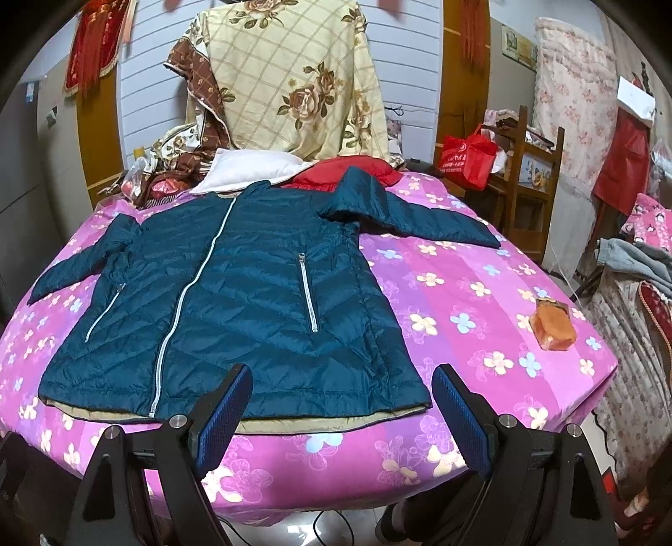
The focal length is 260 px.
> At what distance from the camera does the surface at (356,318) appear?
a: 533 mm
b: 313 mm
b
> Estimate how far the surface at (269,250) lies from the surface at (224,324) in the physical scene.
a: 88 mm
b: 23 mm
c: 174 mm
d: 45 mm
c
> Work out how far the surface at (294,316) is from the camera's viewpoint.
a: 549 mm
b: 318 mm
c: 948 mm
b
> The surface at (481,311) or the surface at (224,324): which one is nearer the camera?
a: the surface at (481,311)
b: the surface at (224,324)
b
> If I drew a straight line from the surface at (481,311) to the surface at (245,107), how long would it be?
a: 2258 mm
b: 1197 mm
c: 4261 mm
b
